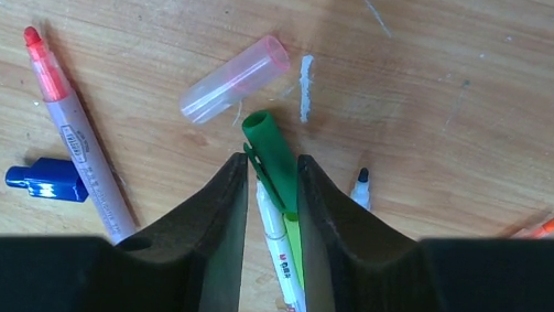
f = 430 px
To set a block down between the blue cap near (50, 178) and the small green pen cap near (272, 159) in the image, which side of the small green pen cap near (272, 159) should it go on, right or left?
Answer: Left
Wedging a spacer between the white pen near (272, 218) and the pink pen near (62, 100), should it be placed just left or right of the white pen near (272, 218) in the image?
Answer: Left
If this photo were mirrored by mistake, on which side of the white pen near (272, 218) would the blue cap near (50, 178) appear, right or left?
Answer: Right
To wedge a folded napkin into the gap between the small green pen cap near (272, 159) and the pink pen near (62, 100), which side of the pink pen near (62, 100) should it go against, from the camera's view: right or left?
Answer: Right
